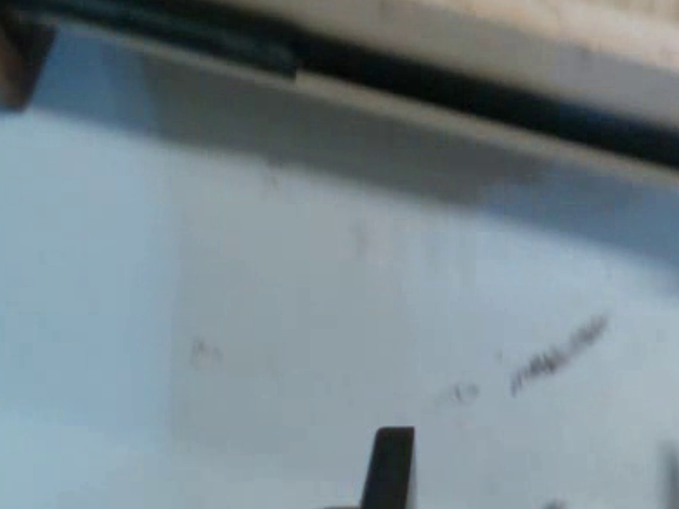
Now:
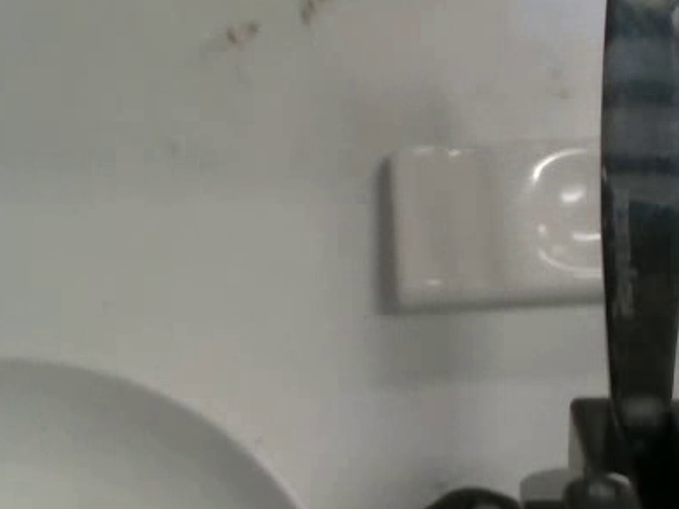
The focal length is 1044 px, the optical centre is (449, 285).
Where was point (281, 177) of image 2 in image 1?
[473, 504]
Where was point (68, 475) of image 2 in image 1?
out of view
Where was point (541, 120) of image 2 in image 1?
[675, 499]
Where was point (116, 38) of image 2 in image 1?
[377, 380]
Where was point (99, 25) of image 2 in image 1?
[368, 368]
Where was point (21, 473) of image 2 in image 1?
out of view
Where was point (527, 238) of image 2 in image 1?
out of view
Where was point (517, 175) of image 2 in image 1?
out of view
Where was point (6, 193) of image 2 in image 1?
[276, 478]
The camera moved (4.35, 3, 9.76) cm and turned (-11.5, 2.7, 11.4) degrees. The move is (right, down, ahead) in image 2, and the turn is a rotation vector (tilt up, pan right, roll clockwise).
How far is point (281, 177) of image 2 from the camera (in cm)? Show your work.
Match in image 1: (473, 504)
Lens distortion: small
Without the rotation = (473, 504) rotated by (11.5, -2.7, -11.4) degrees = (445, 289)
Parallax in x = 445 − 281 = 164 px
Pixels from centre = 445 − 449 = -4 px
Depth = (focal length × move right − pixels from centre × move ahead) ÷ parallax = (1044 × 4.35 − (-4) × 9.76) ÷ 164 = (4541.4 − (-39.04)) ÷ 164 = 4580.44 ÷ 164 = 27.9 cm
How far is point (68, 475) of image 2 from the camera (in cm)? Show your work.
Match in image 1: out of view, so can't triangulate
Depth by eye ≈ 26.3 cm
